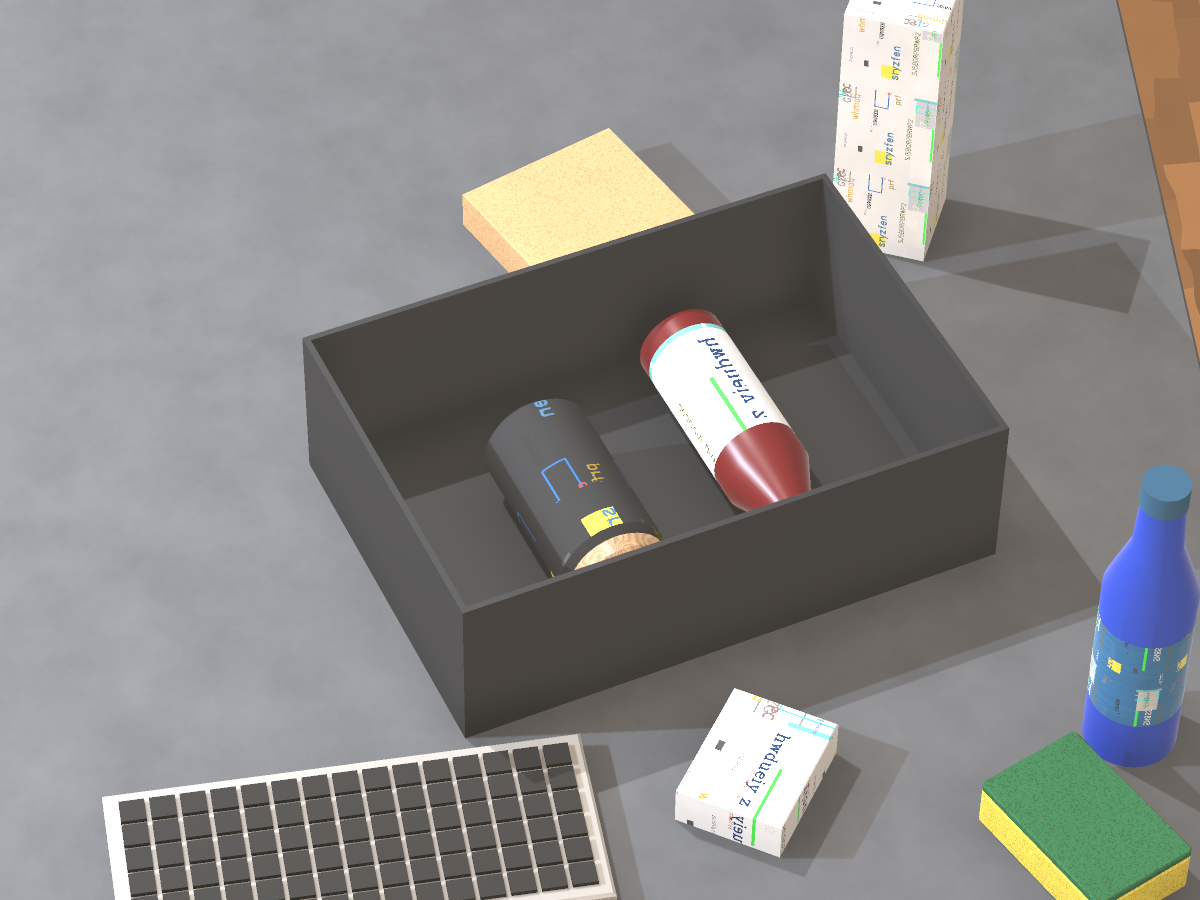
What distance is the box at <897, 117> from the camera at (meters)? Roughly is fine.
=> 3.0 m
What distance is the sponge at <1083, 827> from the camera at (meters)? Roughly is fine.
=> 2.7 m
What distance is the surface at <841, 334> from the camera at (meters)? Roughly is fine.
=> 3.0 m
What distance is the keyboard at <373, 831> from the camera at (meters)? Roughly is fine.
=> 2.7 m
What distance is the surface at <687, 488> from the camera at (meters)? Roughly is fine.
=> 2.9 m
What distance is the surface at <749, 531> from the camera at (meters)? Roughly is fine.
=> 2.8 m
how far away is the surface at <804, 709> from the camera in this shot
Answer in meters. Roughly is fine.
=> 2.8 m
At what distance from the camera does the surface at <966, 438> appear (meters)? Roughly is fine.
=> 2.8 m
